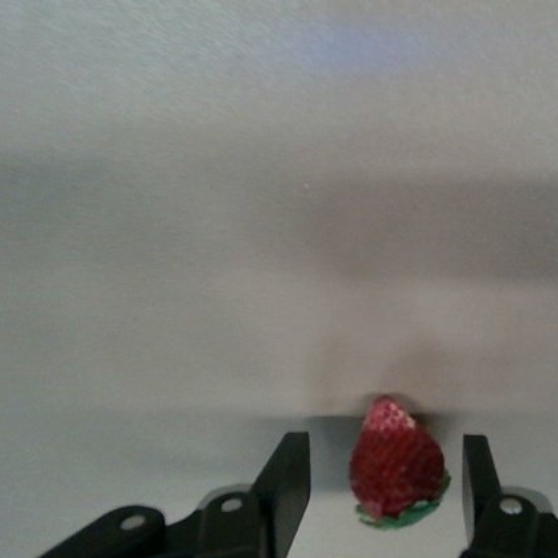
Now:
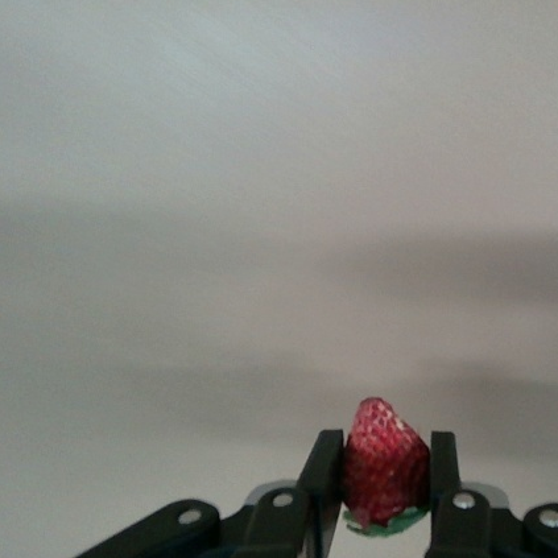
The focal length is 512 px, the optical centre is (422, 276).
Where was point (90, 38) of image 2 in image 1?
out of view
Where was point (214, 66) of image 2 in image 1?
out of view
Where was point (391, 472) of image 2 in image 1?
moved
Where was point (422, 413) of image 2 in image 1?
[15, 236]
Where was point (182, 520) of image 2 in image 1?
on the gripper
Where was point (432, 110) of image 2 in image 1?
out of view
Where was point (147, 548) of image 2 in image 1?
on the gripper
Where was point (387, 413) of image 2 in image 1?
moved
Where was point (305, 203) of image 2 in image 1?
out of view
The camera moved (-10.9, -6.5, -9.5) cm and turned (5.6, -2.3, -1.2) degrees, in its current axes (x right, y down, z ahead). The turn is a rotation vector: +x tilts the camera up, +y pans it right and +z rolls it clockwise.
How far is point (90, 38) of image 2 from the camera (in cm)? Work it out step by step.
Same point in image 1: out of view, so can't triangulate
Depth by eye ~ 20.7 cm
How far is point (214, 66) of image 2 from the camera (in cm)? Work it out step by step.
Same point in image 1: out of view, so can't triangulate
Depth by eye ~ 20.9 cm
